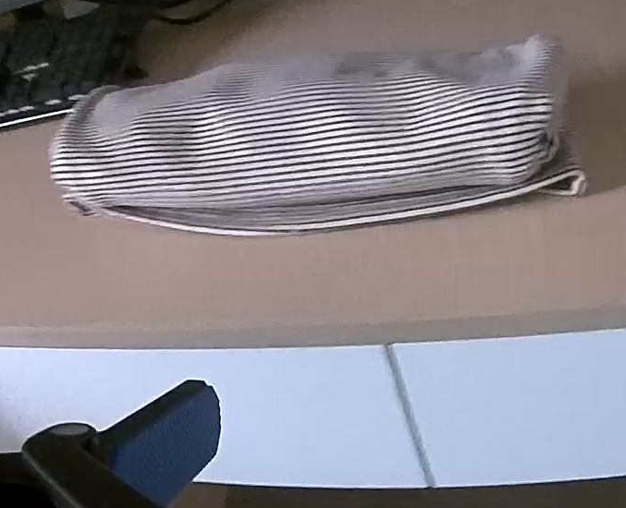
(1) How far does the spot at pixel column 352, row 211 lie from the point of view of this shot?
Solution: 38.2 cm
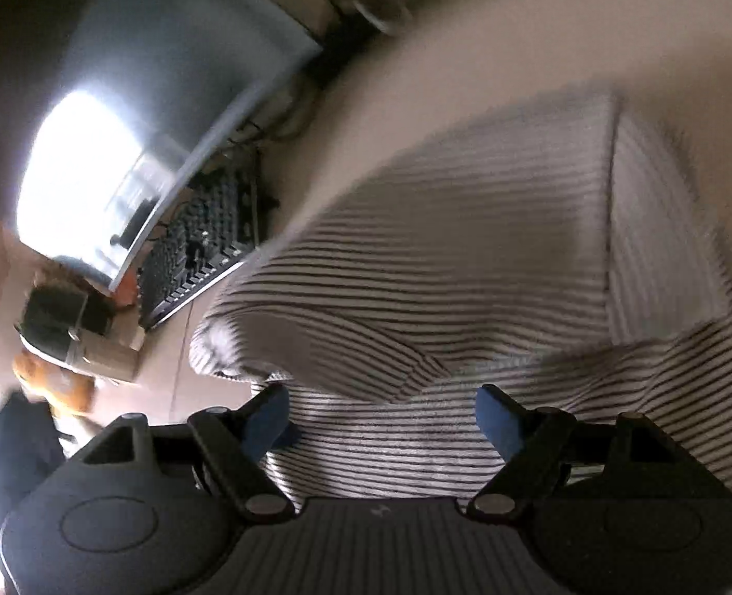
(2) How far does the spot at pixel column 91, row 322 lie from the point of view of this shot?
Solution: 82.1 cm
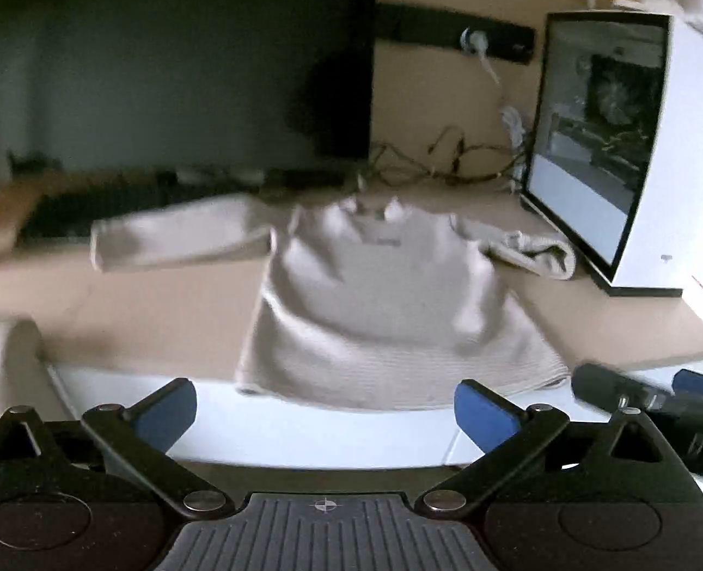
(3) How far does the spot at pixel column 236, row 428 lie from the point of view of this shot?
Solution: 41.2 cm
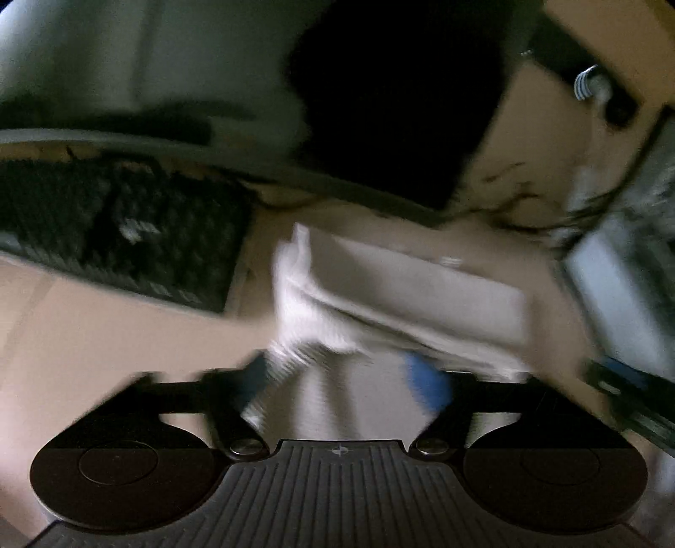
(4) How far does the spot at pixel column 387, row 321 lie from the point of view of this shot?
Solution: 27.5 cm
